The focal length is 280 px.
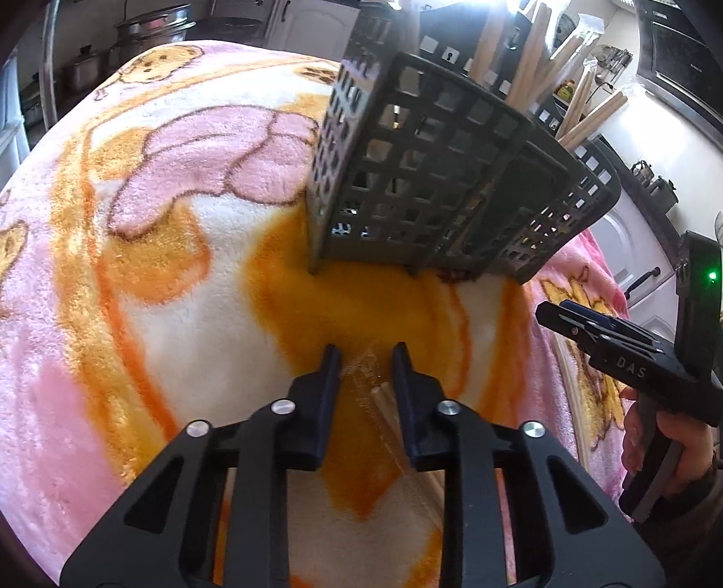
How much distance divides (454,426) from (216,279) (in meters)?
0.112

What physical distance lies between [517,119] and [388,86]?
0.169 ft

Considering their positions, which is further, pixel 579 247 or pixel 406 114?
pixel 579 247

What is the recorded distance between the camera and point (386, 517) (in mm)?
89

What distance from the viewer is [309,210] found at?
150mm

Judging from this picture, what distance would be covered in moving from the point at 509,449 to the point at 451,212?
10.2cm

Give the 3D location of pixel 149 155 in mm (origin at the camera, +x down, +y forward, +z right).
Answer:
(-94, 136, -146)

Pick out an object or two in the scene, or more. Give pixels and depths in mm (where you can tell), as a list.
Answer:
- fleece blanket (179, 281): 109 mm
- clear wrapper (382, 410)

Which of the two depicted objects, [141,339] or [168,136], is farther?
[168,136]

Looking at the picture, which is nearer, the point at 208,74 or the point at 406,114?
the point at 406,114

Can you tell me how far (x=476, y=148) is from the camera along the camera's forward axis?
0.091m

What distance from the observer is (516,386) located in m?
0.147

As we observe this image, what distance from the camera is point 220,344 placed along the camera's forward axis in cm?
10.3

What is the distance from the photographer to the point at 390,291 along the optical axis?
0.149 metres

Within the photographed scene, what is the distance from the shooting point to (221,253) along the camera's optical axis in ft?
0.405

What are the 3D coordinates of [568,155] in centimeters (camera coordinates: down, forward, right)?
(-7.0, 10.3, 10.7)

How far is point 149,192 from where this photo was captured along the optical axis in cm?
12.3

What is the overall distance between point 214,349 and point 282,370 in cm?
3.0
